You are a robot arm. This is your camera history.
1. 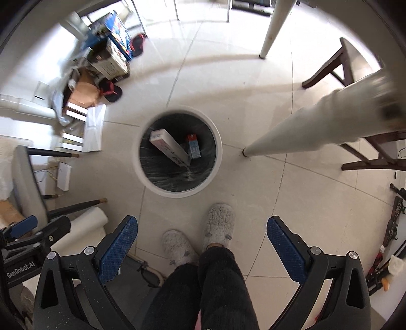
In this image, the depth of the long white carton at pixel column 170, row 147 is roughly 470 mm.
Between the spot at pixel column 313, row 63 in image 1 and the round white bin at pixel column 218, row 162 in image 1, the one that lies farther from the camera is the spot at pixel column 313, row 63 in image 1.
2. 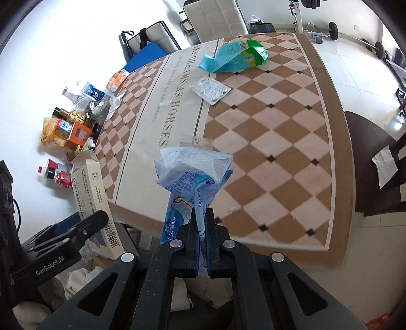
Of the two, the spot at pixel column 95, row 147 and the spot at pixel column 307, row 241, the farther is the spot at pixel column 95, row 147.
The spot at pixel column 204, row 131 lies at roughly 383 mm from the camera.
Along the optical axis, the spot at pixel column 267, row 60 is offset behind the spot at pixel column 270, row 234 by 120 mm.
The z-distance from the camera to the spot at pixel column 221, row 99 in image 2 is 393 mm.
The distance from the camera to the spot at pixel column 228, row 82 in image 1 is 647 mm.
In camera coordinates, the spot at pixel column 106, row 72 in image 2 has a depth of 767 mm.
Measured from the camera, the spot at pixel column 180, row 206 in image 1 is 649 mm away.
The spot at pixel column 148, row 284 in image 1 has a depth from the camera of 550 mm.
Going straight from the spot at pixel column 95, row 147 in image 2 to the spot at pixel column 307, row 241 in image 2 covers 849 mm.
